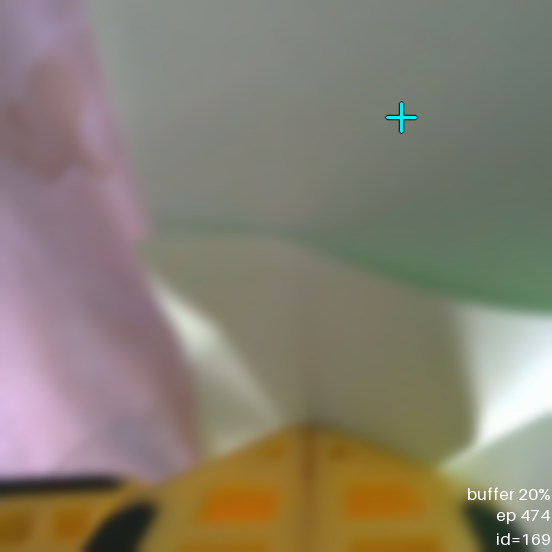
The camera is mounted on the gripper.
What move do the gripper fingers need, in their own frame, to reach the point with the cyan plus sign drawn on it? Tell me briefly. Should be 1.1 centimetres to the right, 6.3 centimetres up and 0.7 centimetres back.
